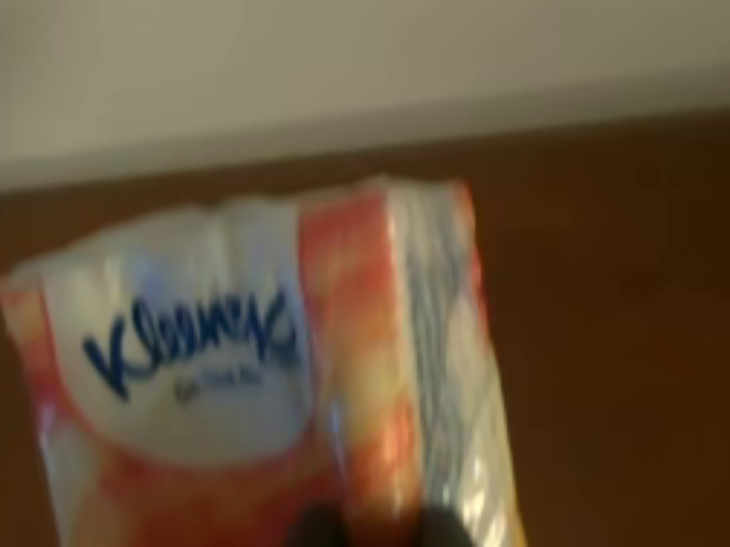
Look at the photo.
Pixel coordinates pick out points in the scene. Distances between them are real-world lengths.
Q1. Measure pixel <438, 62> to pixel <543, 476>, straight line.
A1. 5 inches.

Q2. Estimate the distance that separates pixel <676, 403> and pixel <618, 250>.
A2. 2 inches.

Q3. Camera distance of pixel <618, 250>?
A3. 12 inches.

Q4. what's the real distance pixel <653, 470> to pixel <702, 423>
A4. 1 inch.

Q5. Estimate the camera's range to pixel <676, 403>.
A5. 12 inches.

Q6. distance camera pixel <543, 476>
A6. 11 inches.

